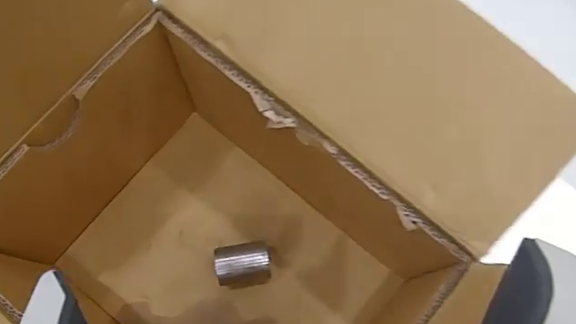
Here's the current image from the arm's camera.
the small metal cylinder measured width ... 6 cm.
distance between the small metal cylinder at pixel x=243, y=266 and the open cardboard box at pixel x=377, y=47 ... 23 cm.
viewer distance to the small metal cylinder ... 42 cm.
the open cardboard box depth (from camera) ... 29 cm.
